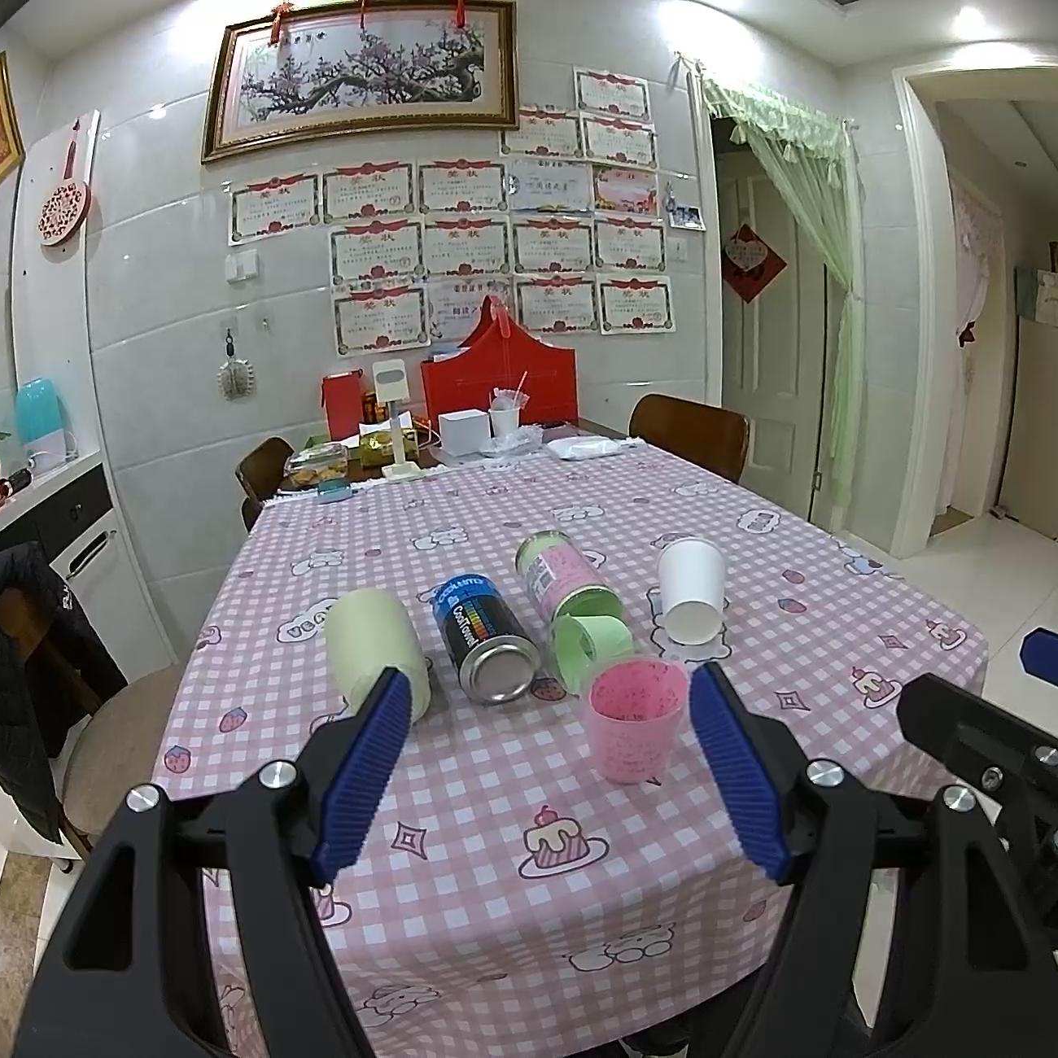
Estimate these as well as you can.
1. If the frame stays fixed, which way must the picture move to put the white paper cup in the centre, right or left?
left
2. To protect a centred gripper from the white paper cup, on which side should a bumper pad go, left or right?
right
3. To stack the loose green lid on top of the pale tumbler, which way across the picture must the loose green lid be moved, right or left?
left
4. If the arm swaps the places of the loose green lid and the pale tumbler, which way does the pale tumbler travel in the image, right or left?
right
